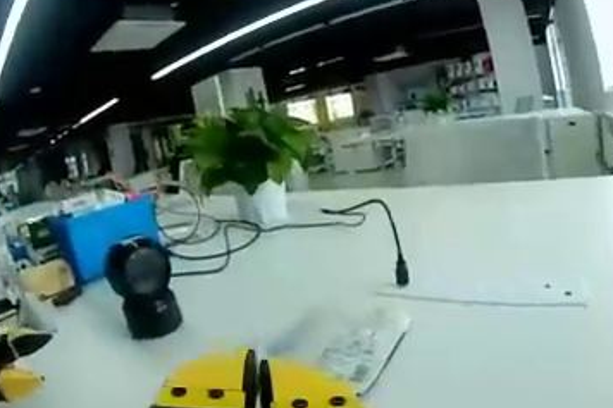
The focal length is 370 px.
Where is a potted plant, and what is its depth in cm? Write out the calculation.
Location: (250, 148)
Endpoints: (184, 135), (286, 173)
Size in the image = √((286 - 184)² + (173 - 135)²) = 109 px
True size ≈ 28.4 cm
Depth = focal length · true size / size in the image = 370 · 28.4 / 109 = 96.4 cm
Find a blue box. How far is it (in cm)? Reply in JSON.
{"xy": [90, 234], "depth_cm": 70.5}
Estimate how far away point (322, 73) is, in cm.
545.1
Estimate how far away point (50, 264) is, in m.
0.665
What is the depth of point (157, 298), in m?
0.458
